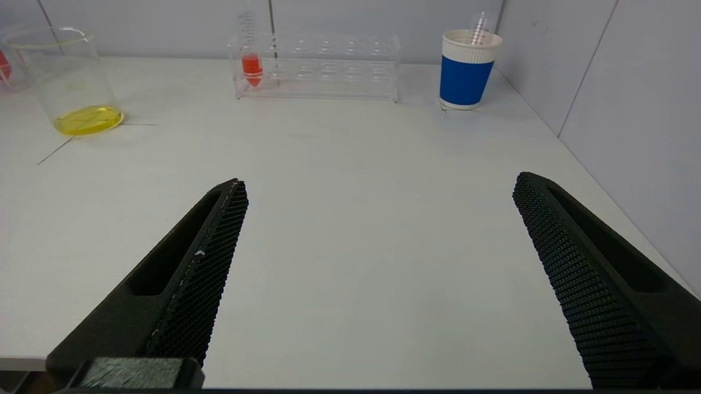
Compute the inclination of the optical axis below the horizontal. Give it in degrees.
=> 38°.
